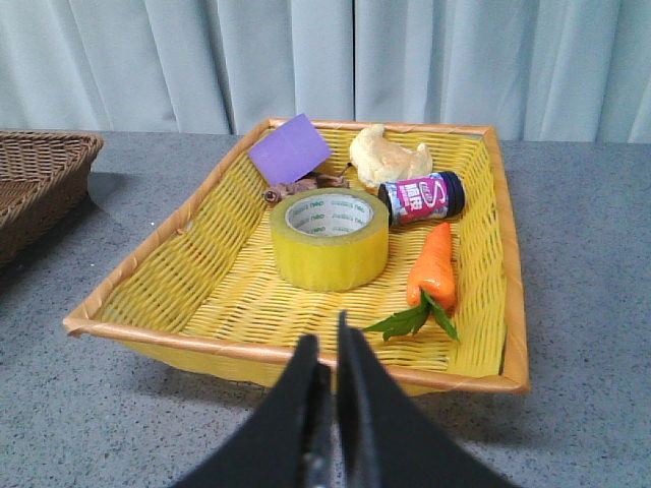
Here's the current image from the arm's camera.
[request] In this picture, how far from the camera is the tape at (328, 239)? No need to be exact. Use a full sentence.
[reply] By my estimate, the tape at (328, 239) is 43cm from the camera.
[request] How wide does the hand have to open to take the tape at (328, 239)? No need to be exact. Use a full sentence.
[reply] Side to side, the width of the tape at (328, 239) is about 10cm.
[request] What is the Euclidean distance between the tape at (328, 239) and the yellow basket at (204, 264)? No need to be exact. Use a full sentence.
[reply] The tape at (328, 239) and the yellow basket at (204, 264) sit about 12cm from each other.
